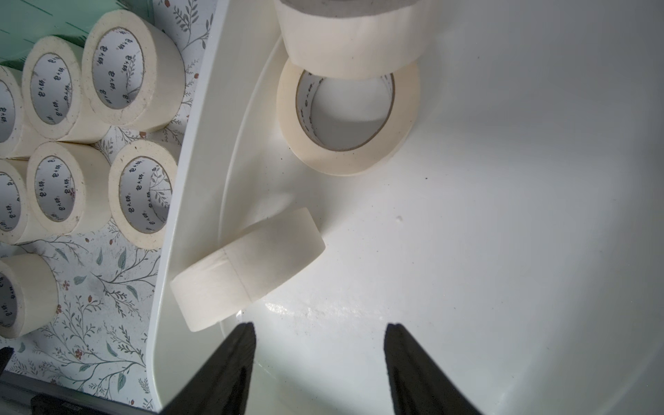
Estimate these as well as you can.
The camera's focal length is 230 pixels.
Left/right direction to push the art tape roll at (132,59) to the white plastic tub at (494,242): right.
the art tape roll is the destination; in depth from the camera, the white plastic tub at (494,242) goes farther
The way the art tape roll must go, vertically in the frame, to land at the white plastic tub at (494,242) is down.
